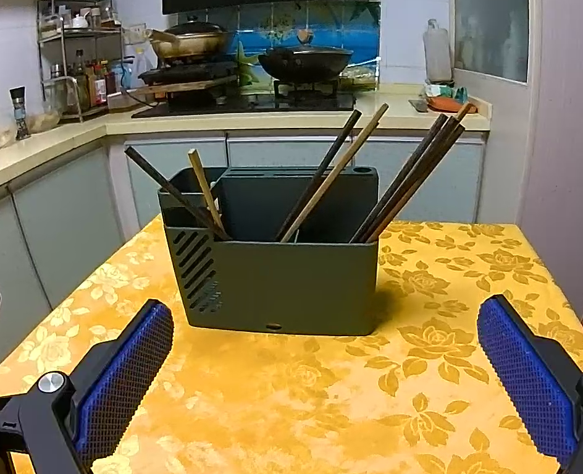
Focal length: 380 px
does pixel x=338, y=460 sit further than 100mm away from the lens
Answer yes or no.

yes

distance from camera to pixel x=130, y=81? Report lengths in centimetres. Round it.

143cm

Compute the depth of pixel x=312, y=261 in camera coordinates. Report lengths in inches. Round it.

14in

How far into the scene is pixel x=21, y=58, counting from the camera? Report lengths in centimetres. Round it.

103cm

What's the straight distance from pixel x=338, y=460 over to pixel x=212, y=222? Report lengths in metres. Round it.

0.23m

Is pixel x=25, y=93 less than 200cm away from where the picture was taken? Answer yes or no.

yes

